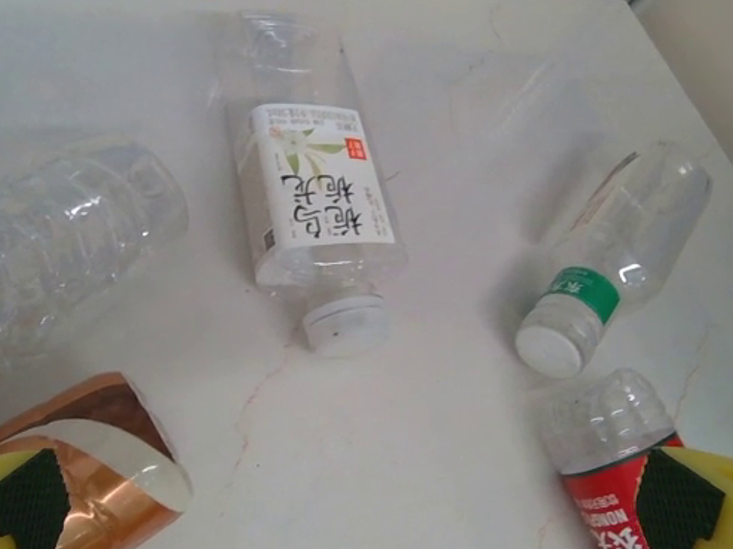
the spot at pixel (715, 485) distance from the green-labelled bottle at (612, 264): 11.5 in.
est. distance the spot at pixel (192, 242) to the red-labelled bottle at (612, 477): 9.2 in.
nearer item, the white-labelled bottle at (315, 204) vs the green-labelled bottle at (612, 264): The white-labelled bottle.
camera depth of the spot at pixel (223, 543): 9.3 in.
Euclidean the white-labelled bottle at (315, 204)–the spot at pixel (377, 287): 3.0 in.
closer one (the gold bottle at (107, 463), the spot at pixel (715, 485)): The spot at pixel (715, 485).
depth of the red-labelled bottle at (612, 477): 11.3 in.
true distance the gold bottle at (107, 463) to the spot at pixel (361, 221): 6.1 in.
